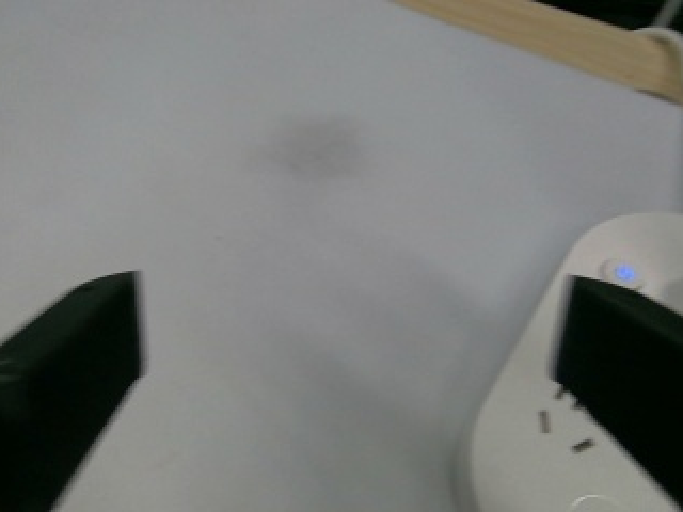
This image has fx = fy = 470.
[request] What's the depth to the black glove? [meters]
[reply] I can't see the black glove here.
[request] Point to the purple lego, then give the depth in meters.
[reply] I'd need a view that shows the purple lego, and this one doesn't.
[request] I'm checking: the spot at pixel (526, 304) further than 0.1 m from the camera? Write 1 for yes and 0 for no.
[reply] 1
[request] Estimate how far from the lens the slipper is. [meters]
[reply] I can't spot any slipper.
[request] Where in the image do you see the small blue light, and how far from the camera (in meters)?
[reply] (624, 274), 0.204 m
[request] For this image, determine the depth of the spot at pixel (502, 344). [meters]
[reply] 0.218 m or so.
